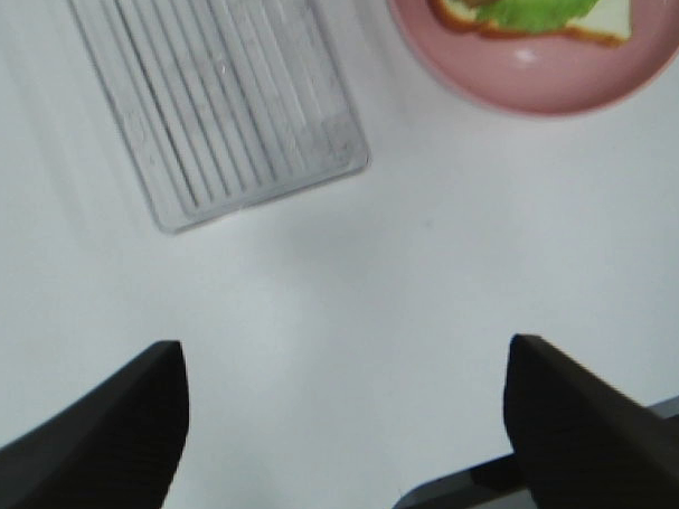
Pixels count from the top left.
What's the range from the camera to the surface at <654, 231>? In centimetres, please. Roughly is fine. About 38 cm.
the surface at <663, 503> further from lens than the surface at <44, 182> Nope.
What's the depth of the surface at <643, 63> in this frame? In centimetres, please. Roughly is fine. About 35 cm.
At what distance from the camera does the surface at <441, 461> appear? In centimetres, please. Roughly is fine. About 39 cm.
